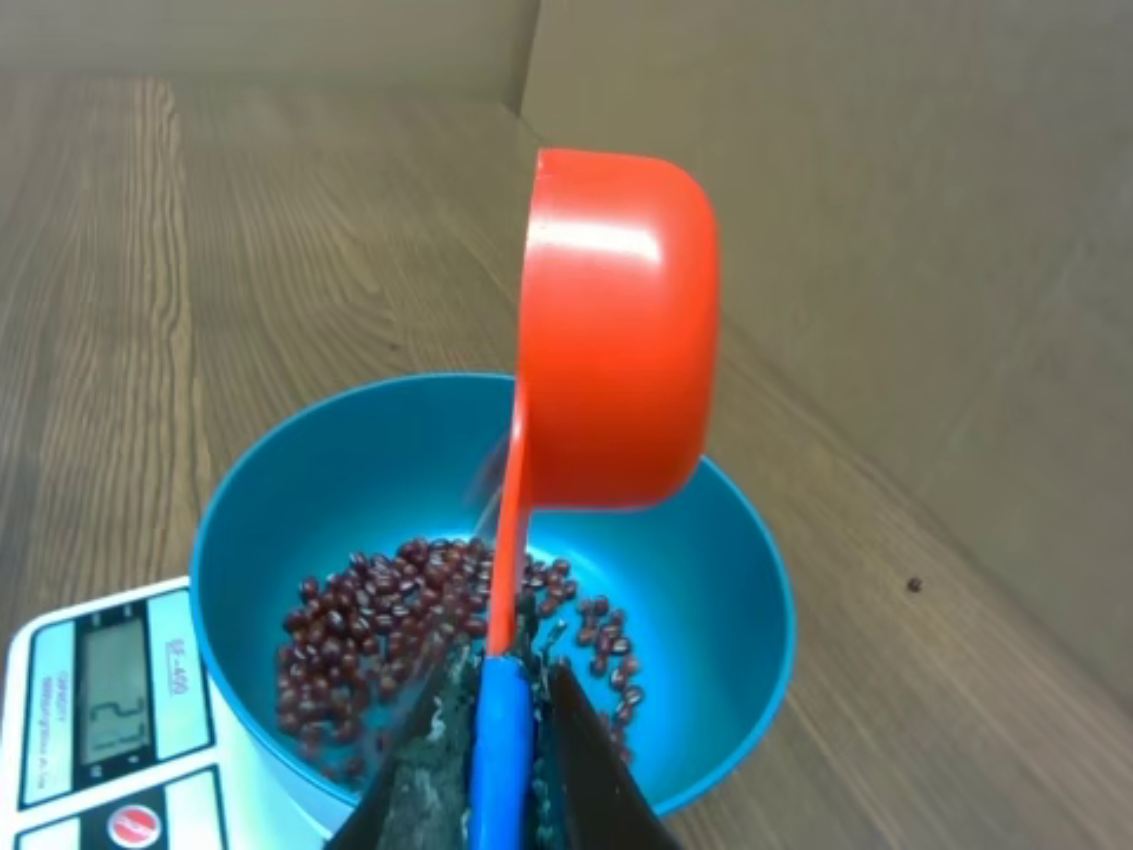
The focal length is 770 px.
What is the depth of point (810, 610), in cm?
36.3
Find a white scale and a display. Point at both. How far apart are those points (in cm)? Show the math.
White scale: at (138, 770), depth ≈ 23.5 cm
Display: at (116, 718), depth ≈ 25.0 cm
Gap in the image plane ≈ 1.8 cm
Depth gap = 25.0 − 23.5 = 1.5 cm
Distance = √(gap in the image plane² + depth gap²) = √(1.8² + 1.5²) = 2.3 cm
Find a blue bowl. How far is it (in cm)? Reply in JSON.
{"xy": [352, 480], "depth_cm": 27.6}
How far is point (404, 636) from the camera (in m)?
0.261
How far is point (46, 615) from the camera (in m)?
0.277
